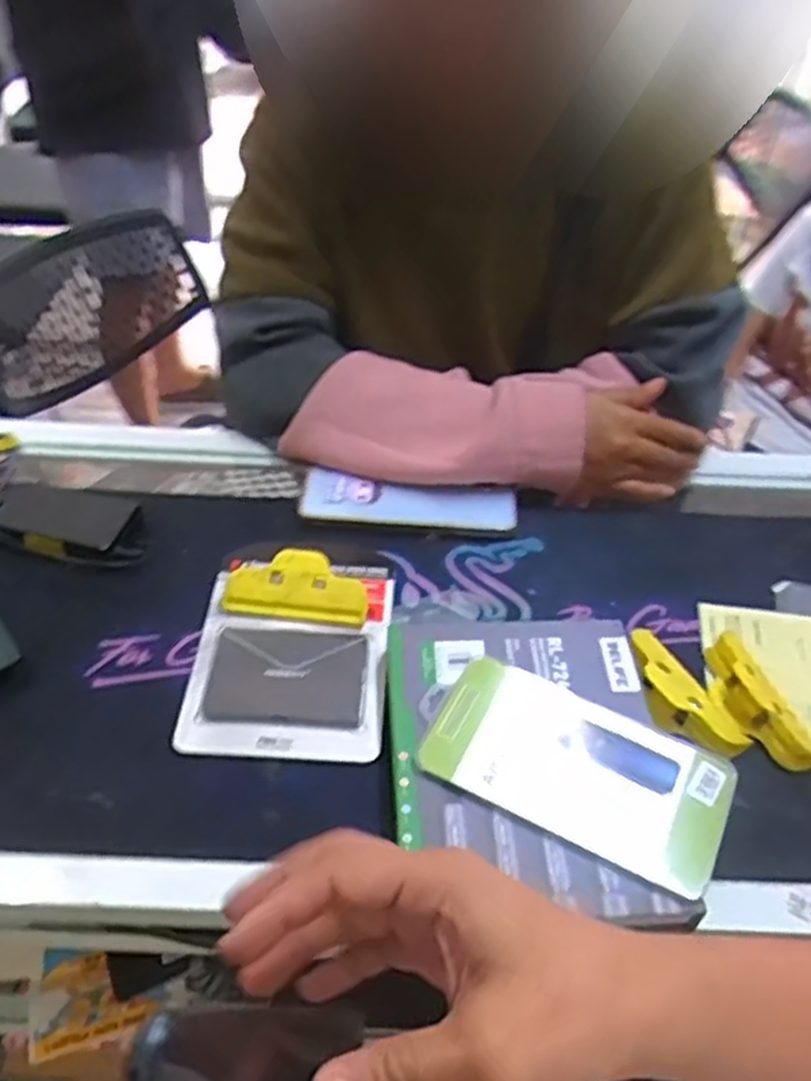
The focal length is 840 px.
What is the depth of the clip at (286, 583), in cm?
60.0
